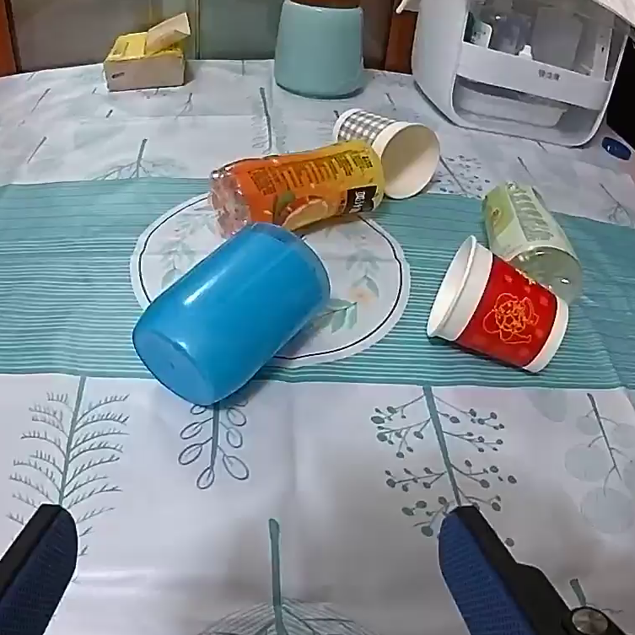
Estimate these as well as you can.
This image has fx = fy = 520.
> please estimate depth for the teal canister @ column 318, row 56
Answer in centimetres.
The depth is 53 centimetres.
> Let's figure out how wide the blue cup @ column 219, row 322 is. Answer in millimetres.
Something like 65 millimetres.
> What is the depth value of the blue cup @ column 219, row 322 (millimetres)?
259 millimetres or so.
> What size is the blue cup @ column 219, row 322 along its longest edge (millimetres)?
Roughly 113 millimetres at its longest.
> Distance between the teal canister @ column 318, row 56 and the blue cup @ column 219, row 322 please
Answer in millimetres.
roughly 453 millimetres
